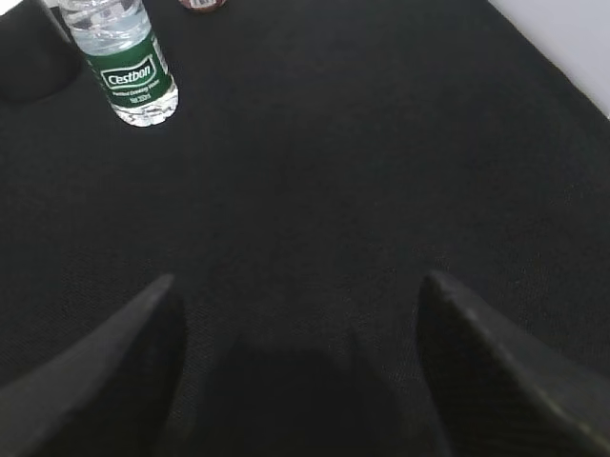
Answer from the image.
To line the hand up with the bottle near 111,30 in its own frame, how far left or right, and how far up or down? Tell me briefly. Go 13.2 centimetres to the left and 5.1 centimetres up.
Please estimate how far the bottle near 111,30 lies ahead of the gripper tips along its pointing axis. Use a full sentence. Along the gripper's pointing direction, the bottle near 111,30 lies ahead of the fingertips by 26.6 centimetres.
